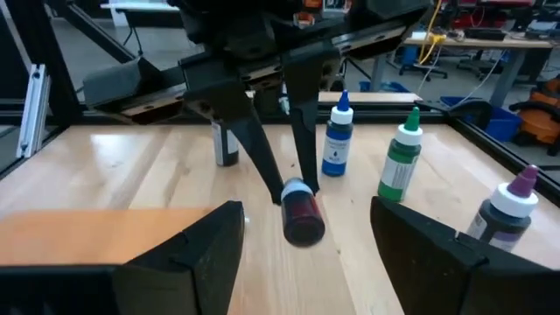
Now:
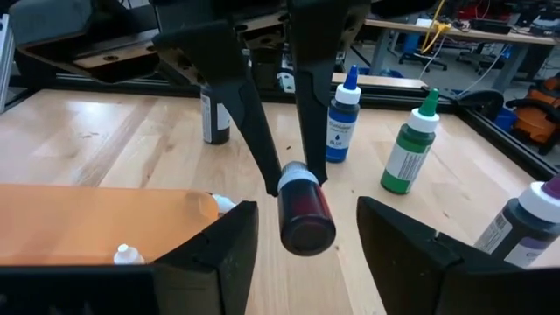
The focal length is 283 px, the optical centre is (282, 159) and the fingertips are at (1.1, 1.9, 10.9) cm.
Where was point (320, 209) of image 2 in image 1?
[313, 212]
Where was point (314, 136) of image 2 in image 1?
[306, 156]
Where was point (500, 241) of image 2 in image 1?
[478, 236]
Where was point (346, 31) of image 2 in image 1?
[325, 76]
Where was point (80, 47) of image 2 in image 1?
[125, 101]
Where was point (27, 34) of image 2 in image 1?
[96, 97]
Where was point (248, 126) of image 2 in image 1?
[255, 152]
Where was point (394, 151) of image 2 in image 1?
[386, 163]
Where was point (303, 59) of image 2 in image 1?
[293, 100]
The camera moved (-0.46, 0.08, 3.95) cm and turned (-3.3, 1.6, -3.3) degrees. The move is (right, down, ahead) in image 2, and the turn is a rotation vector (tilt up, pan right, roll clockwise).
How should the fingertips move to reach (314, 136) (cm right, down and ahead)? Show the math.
In image 1: (306, 156)
Lens distortion: small
Without the rotation = (306, 156) rotated by (3.3, -1.6, 3.3) degrees = (299, 141)
Shift in x = 299 - 314 = -15 px
Pixels from centre = 299 - 282 = 17 px
Depth = (focal length * move right - pixels from centre * move ahead) / shift = (283 * (-0.46) - 17 * 3.95) / (-15) = (-130.18 - 67.15) / (-15) = -197.33 / (-15) = 13.2 cm
Right of the camera = (x - centre x) * depth / focal length = (314 - 282) * 13.2 / 283 = 1.5 cm
Down from the camera = (y - centre y) * depth / focal length = (136 - 159) * 13.2 / 283 = -1.1 cm
From the fingertips = (right, down, depth) - fingertips = (1.5, -1.1, 13.2) - (1.1, 1.9, 10.9) = (0.4, -3.0, 2.3) cm
Would the fingertips close on that exact spot? no
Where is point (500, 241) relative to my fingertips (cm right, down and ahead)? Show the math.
In image 1: (478, 236)
Lens distortion: small
Without the rotation = (478, 236) rotated by (3.3, -1.6, 3.3) degrees = (460, 228)
Shift in x = 460 - 500 = -40 px
Pixels from centre = 460 - 282 = 178 px
Depth = (focal length * move right - pixels from centre * move ahead) / shift = (283 * (-0.46) - 178 * 3.95) / (-40) = (-130.18 - 703.1) / (-40) = -833.28 / (-40) = 20.8 cm
Right of the camera: about 16.2 cm
Down from the camera: about 6.1 cm
From the fingertips = (right, down, depth) - fingertips = (16.2, 6.1, 20.8) - (1.1, 1.9, 10.9) = (15.1, 4.2, 9.9) cm
Would the fingertips close on that exact spot? no
